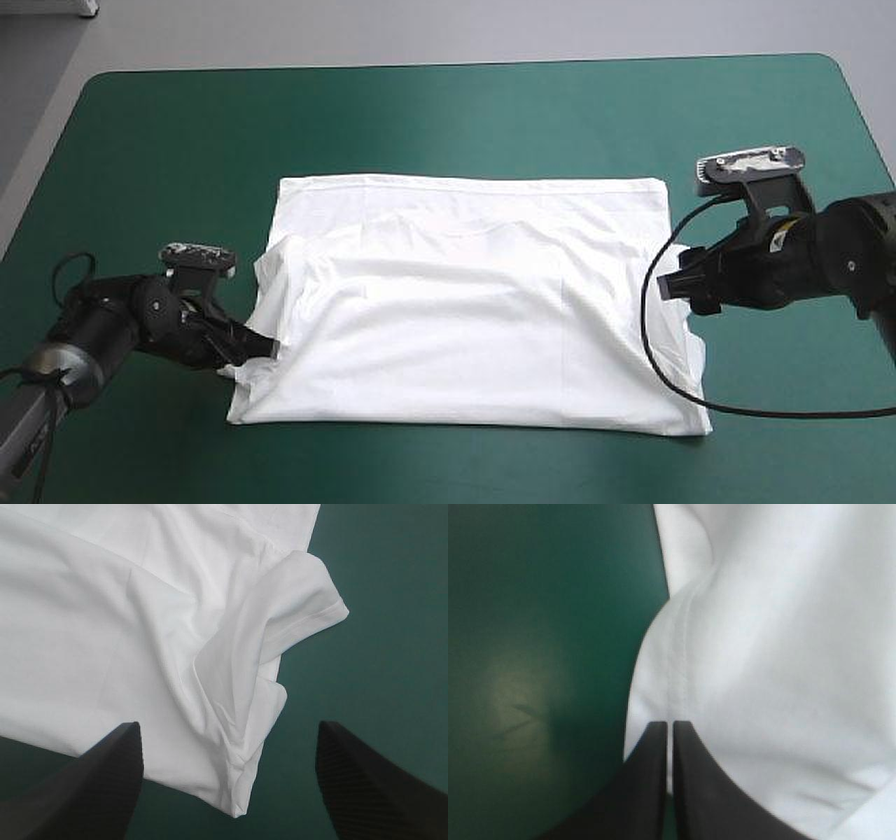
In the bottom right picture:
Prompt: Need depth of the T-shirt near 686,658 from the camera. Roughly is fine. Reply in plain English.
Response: The camera sees the T-shirt near 686,658 at a depth of 13 cm.

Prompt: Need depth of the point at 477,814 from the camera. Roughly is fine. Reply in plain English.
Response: The camera sees the point at 477,814 at a depth of 13 cm.

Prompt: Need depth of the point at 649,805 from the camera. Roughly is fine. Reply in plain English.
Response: The camera sees the point at 649,805 at a depth of 7 cm.

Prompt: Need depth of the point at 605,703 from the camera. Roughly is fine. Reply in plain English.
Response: The camera sees the point at 605,703 at a depth of 13 cm.

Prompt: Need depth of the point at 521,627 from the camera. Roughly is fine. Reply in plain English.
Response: The camera sees the point at 521,627 at a depth of 13 cm.

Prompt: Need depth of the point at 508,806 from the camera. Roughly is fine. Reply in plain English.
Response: The camera sees the point at 508,806 at a depth of 13 cm.

